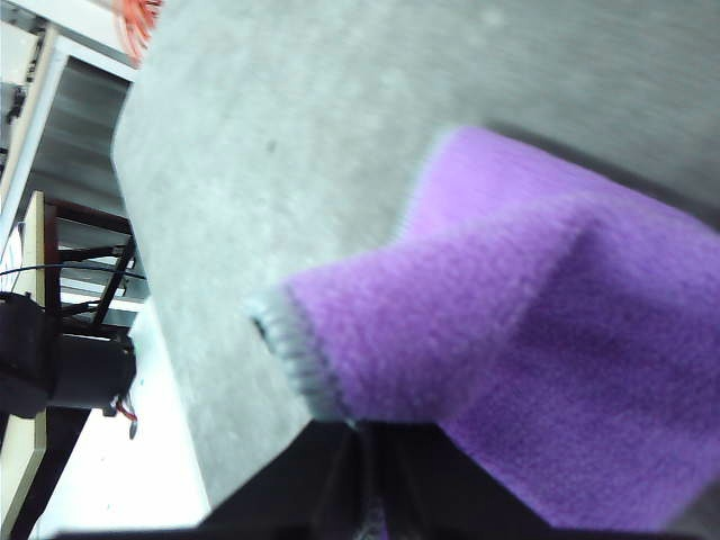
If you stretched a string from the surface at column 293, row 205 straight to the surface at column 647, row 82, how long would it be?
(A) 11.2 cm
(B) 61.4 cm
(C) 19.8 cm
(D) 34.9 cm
C
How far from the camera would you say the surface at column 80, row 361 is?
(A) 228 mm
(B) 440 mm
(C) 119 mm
B
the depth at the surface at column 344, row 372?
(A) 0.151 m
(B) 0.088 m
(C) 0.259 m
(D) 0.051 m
B
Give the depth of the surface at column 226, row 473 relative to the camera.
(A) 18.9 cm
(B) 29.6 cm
B
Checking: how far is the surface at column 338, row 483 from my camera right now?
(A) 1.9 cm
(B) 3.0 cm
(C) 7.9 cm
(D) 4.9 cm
C
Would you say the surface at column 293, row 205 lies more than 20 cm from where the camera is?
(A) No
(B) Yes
B
